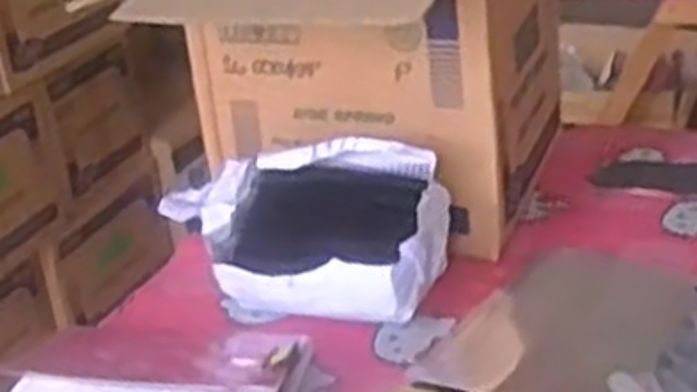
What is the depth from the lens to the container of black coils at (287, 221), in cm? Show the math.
Opposite edges: (157, 208), (451, 208)
Real span across the view ≈ 25.3 cm
Apparent span = 451 - 157 = 294 px
Focal length ≈ 1200 px
Depth = focal length * real span / apparent span = 1200 * 25.3 / 294 = 103.3 cm
